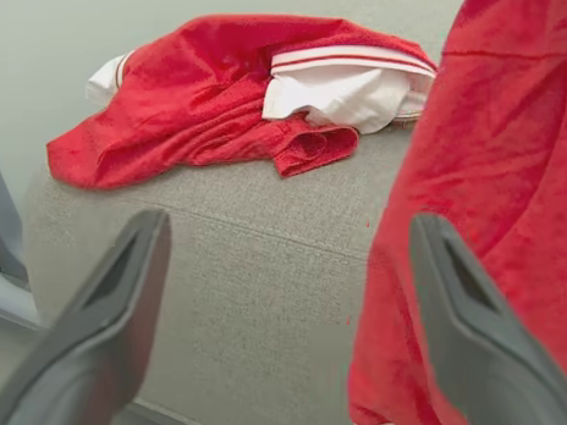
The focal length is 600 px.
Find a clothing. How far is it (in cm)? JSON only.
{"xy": [252, 87], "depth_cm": 47.5}
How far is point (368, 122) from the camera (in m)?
0.45
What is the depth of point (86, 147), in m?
0.49
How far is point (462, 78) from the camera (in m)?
0.19
